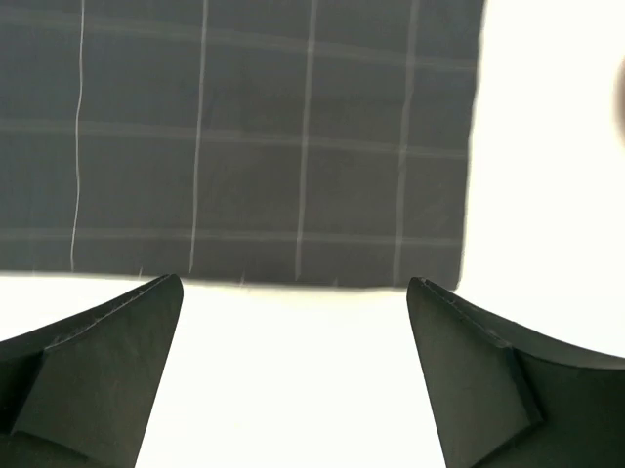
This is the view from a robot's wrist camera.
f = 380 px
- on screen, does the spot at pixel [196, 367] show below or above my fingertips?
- Below.
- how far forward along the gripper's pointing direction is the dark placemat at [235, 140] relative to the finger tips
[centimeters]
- 20.2 cm.
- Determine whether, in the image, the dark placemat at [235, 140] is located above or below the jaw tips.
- Above.
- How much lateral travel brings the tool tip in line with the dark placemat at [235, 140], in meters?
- Left 0.061 m.
